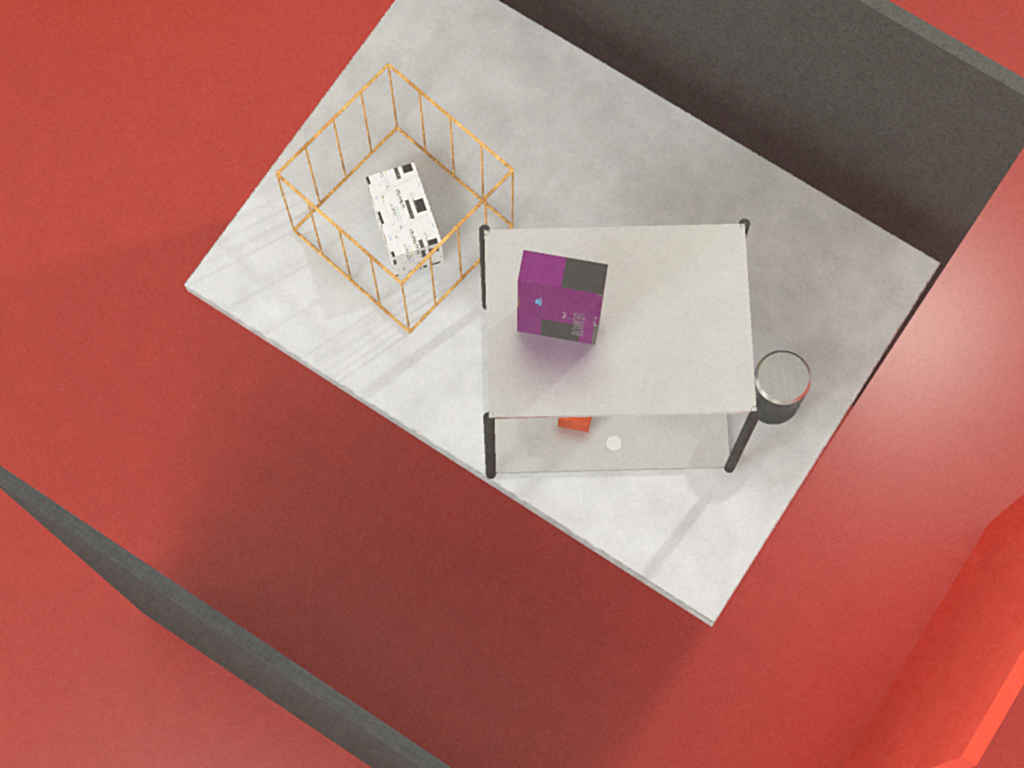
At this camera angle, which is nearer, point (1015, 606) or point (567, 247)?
point (567, 247)

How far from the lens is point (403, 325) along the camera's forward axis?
261.2cm

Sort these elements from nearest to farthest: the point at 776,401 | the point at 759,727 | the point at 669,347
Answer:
the point at 669,347 → the point at 776,401 → the point at 759,727

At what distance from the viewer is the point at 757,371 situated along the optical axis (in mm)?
2487

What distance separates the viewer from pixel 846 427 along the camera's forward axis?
3.553 m

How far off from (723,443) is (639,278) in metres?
0.340

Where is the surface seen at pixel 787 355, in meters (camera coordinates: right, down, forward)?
(0.360, -0.037, 2.492)

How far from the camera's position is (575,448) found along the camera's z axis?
256.1 centimetres

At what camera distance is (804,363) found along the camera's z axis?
2489mm

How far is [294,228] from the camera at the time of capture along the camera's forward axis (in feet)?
8.679

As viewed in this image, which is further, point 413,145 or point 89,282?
point 89,282

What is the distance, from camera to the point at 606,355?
2.301 m

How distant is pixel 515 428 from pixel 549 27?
0.693 metres

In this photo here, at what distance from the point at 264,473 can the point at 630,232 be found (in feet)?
4.503

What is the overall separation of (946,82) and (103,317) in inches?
71.90

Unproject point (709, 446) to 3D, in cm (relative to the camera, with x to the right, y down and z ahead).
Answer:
(26.5, 8.4, 256.3)

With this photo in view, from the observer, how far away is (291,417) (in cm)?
355.7

